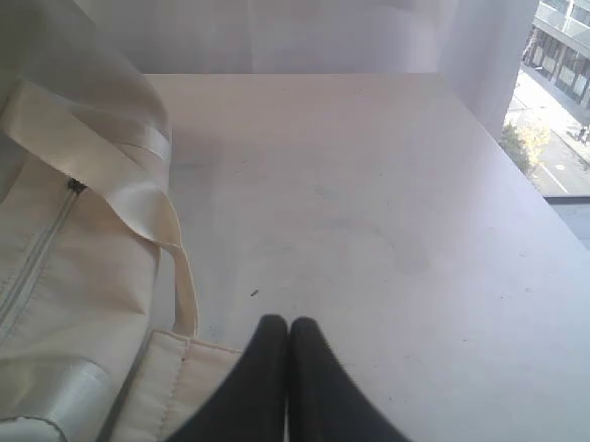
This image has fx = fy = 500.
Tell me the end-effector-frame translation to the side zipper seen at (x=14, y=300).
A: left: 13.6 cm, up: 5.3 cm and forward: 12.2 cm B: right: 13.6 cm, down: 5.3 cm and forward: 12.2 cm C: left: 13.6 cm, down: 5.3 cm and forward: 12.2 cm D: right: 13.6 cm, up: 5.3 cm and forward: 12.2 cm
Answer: C
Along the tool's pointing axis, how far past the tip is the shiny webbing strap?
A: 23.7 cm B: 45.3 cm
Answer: A
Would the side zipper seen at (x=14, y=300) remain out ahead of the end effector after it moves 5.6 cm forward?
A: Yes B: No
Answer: A
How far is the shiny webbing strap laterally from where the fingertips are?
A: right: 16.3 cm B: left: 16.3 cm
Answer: B
